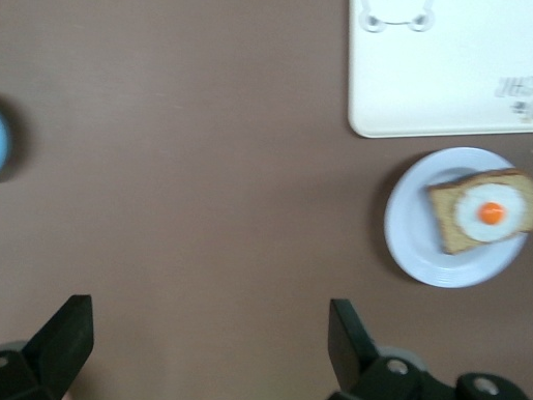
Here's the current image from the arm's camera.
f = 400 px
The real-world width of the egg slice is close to 102 mm.
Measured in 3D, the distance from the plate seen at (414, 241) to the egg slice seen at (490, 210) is 114 mm.
